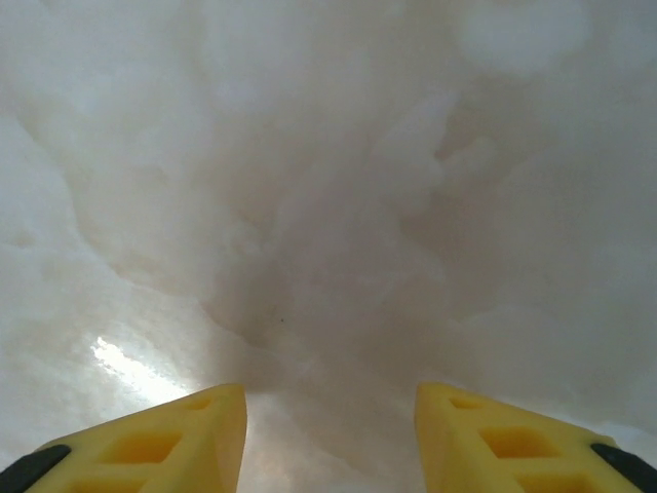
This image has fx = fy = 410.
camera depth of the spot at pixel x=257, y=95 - 87 mm
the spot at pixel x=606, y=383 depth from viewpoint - 98 mm
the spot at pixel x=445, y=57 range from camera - 85 mm
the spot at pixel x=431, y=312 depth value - 96 mm
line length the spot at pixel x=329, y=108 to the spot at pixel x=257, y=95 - 16 mm
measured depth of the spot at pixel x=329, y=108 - 87 mm
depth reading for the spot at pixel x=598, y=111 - 86 mm
